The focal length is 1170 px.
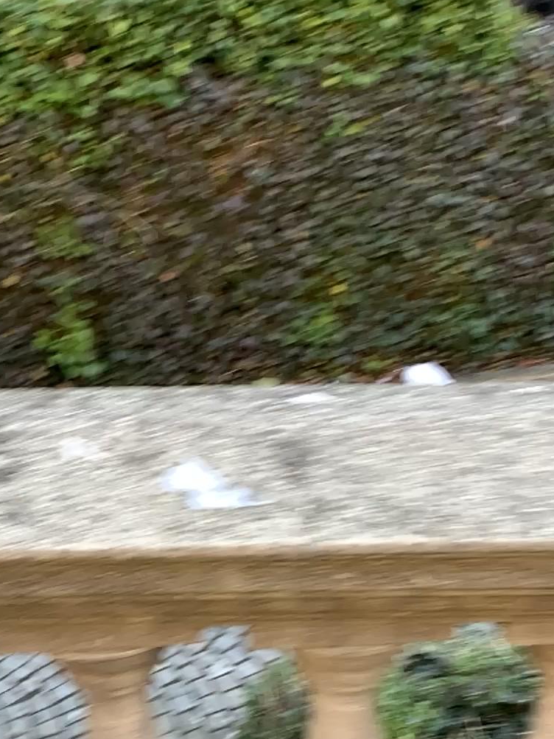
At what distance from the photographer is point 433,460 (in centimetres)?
111

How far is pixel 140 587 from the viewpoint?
3.39 feet

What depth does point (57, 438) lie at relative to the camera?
3.71ft

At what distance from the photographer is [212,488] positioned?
1060 mm

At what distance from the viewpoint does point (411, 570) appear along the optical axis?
1025 mm

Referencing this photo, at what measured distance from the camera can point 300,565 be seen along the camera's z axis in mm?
1015

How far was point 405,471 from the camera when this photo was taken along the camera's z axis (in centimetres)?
109
